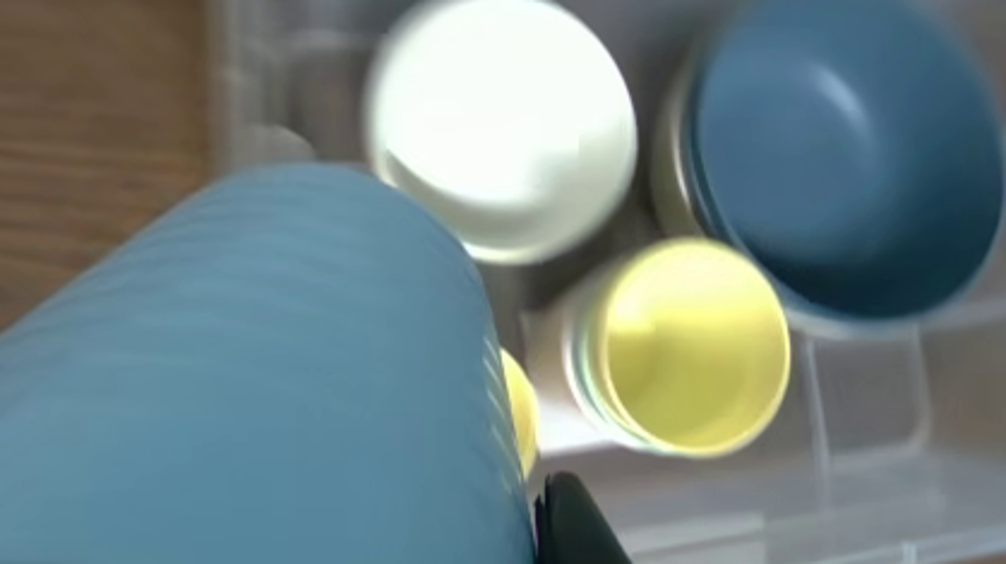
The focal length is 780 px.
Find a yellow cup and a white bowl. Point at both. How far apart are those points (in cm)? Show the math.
Yellow cup: pixel (685, 334), depth ≈ 34.8 cm
White bowl: pixel (498, 126), depth ≈ 37.3 cm
Difference across the image ≈ 12.8 cm
Depth difference = 37.3 - 34.8 = 2.5 cm
Straight-line distance = sqrt(difference across the image^2 + depth difference^2) = sqrt(12.8^2 + 2.5^2) = 13.0 cm
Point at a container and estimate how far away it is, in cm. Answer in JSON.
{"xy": [978, 435], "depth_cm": 45.8}
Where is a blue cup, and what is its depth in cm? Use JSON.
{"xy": [846, 138], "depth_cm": 42.7}
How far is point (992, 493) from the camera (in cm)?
35.2
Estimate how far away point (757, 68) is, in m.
0.410
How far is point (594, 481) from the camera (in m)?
0.395
